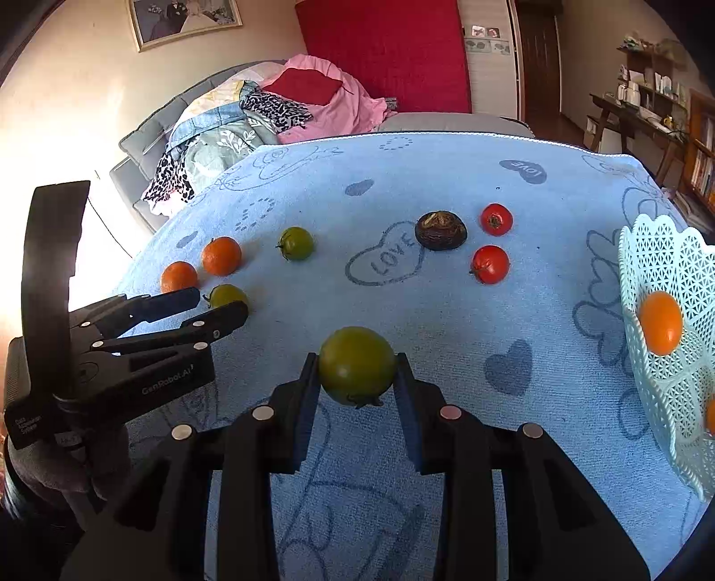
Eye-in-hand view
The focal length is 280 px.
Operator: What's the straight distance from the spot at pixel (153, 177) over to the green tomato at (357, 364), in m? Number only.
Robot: 1.804
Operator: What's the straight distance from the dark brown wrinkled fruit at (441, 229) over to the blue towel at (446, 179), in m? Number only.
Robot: 0.124
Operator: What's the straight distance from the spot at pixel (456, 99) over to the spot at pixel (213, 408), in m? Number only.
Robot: 3.063
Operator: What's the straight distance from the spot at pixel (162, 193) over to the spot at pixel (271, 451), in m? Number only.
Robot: 1.578
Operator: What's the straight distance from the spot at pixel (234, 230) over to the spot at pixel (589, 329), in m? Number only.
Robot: 0.356
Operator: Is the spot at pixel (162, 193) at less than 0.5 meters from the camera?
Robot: Nope.
